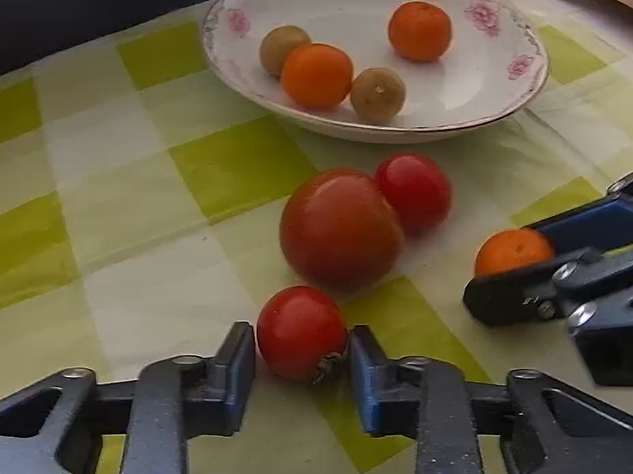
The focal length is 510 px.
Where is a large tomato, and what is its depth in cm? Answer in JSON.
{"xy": [341, 236], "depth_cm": 16.7}
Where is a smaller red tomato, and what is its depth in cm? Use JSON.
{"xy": [300, 325], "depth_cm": 15.2}
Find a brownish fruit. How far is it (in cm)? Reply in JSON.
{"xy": [380, 88], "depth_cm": 22.6}
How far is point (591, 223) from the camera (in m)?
0.161
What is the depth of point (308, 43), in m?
0.251
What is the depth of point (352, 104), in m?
0.234
